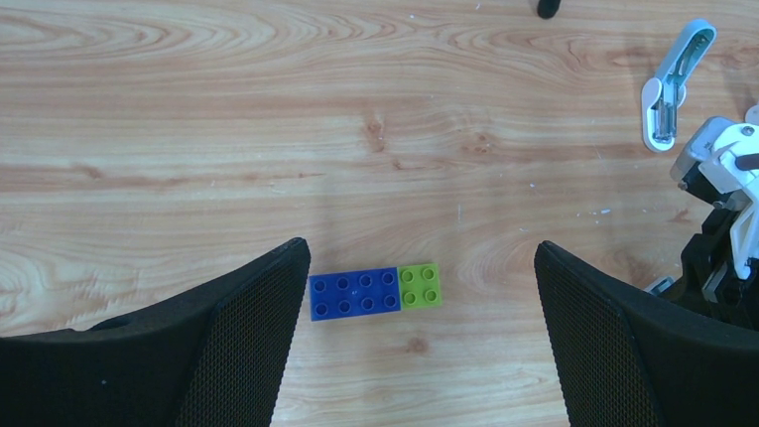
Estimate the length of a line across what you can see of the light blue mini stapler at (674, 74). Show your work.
Actual size ≈ 11.0 cm
Edges: (647, 145), (695, 20)
Size in pixels = sqrt((695 - 647)^2 + (145 - 20)^2) = 134 px
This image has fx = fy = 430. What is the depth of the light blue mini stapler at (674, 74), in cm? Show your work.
Distance = focal length * actual size / size in pixels = 430 * 11.0 / 134 = 35.3 cm
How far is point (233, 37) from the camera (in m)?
0.353
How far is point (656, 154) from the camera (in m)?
0.396
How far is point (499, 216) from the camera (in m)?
0.357
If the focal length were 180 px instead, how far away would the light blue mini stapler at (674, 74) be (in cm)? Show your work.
Distance = focal length * actual size / size in pixels = 180 * 11.0 / 134 = 14.8 cm
